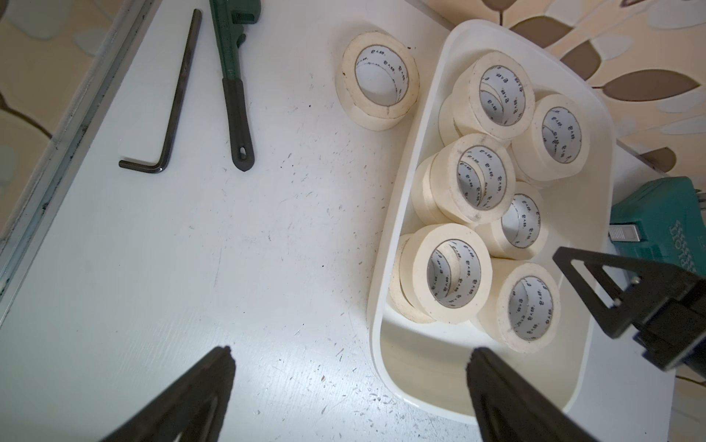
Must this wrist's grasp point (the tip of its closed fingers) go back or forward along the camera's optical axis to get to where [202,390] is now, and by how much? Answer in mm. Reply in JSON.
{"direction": "back", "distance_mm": 19}

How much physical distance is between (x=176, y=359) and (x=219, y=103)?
0.967 ft

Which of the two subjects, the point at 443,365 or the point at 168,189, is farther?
the point at 443,365

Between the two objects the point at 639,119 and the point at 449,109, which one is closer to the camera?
the point at 449,109

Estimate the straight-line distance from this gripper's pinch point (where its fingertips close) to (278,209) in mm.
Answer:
259

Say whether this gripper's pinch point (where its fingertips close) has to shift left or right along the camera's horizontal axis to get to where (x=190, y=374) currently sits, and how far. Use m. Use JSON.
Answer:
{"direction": "left", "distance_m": 0.050}

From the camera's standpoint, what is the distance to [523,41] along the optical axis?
1.116 feet

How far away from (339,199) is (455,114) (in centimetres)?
20.2

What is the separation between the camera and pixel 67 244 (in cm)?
26.6

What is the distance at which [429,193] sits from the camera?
0.345 metres

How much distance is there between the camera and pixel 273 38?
0.336m

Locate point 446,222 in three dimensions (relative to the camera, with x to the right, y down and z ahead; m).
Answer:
(0.134, 0.004, 0.348)

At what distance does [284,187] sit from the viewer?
1.083ft

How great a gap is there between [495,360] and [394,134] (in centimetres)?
34.0

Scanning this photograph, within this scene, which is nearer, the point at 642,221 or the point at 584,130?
the point at 584,130

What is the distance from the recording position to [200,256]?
299 mm

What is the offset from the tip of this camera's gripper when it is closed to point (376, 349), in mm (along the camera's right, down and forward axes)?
(26, 77, 163)

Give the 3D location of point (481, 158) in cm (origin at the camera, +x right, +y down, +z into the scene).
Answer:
(18.5, -8.1, 35.1)

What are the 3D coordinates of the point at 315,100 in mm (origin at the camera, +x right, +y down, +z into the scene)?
(-51, -157, 348)

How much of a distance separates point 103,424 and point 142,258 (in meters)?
0.169

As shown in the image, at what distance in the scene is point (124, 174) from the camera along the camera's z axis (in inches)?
11.17

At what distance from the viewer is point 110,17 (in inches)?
12.49

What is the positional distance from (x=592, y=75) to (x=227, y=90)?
0.608 m

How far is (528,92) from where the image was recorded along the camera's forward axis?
355mm

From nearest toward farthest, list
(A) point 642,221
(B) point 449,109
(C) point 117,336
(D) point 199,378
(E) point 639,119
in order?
(D) point 199,378 → (C) point 117,336 → (B) point 449,109 → (A) point 642,221 → (E) point 639,119

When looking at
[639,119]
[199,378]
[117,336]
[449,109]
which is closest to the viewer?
[199,378]

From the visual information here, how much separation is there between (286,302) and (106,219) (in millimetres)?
222
